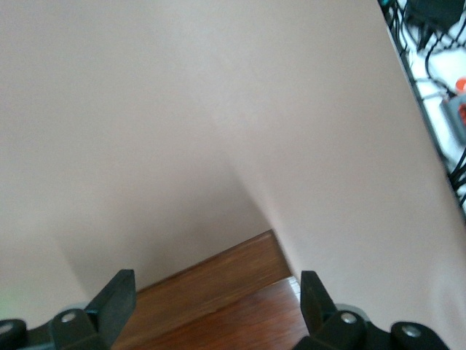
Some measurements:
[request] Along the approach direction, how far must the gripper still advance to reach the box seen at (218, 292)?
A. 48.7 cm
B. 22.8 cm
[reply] B
